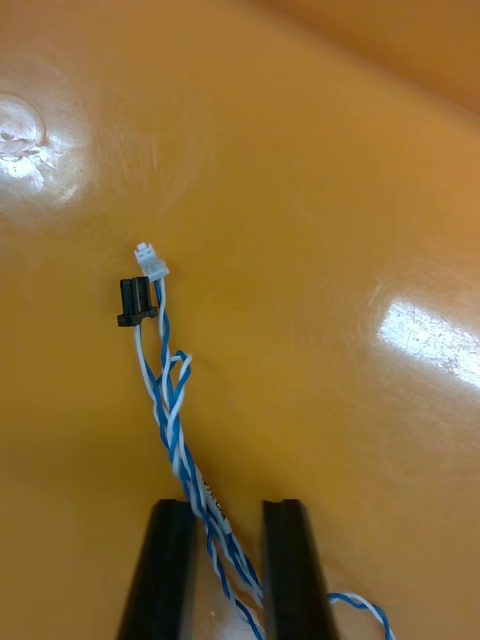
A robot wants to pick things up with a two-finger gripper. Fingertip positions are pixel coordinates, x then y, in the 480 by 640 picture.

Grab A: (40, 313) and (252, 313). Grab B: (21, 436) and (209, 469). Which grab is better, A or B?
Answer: A

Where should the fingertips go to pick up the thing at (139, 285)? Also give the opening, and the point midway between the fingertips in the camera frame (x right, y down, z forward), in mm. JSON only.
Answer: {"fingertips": [[80, 298], [203, 320]], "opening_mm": 31, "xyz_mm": [-22, -3, 98]}

